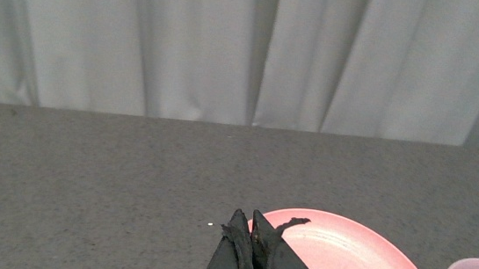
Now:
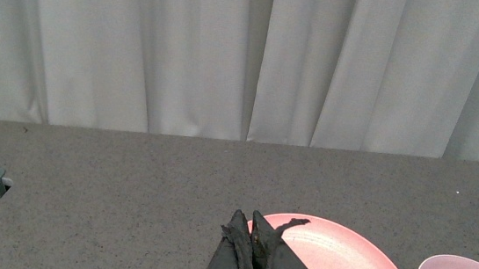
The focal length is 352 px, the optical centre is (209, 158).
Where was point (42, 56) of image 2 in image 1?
[30, 32]
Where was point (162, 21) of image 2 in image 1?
out of view
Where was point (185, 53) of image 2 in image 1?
[186, 29]
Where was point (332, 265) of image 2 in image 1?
[347, 267]
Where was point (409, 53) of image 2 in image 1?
[434, 30]
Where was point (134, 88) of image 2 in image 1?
[131, 68]
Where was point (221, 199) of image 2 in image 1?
[224, 191]
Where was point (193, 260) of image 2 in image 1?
[194, 260]
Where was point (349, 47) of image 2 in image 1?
[368, 22]
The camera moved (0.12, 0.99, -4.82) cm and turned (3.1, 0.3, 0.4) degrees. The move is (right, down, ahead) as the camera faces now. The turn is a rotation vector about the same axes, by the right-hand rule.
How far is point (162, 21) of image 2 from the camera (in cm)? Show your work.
Same point in image 1: out of view, so can't triangulate
Estimated depth ~ 59.0 cm
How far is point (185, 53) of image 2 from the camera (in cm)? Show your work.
Same point in image 1: (186, 29)
Lens distortion: small
With the camera's turn undone = (186, 29) rotated by (-3.1, -0.3, -0.4) degrees = (184, 50)
Parallax in y = 50 - 53 = -3 px, too small to triangulate
Estimated depth ~ 61.7 cm
